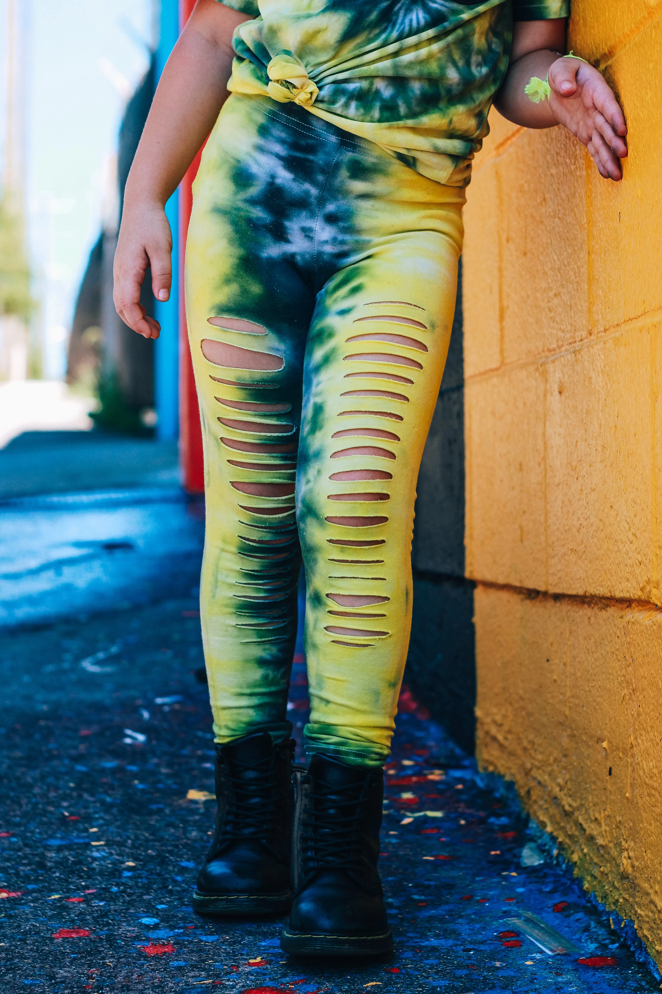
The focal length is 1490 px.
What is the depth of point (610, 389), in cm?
139.9
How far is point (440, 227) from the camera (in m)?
1.40
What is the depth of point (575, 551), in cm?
150.5
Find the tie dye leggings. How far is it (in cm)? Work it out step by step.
Location: (315, 414)
Edges: (310, 751), (315, 120)
Size in pixels = sqrt((315 - 310)^2 + (751 - 120)^2) = 631 px
Physical size: about 58.5 cm
Distance from the camera = focal length * physical size / size in pixels = 1490 * 58.5 / 631 = 138.1 cm
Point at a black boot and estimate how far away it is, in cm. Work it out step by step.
Location: (338, 864)
Edges: (336, 760), (336, 955)
Size in pixels = 955 - 760 = 195 px
Physical size: about 17.4 cm
Distance from the camera = focal length * physical size / size in pixels = 1490 * 17.4 / 195 = 133.0 cm
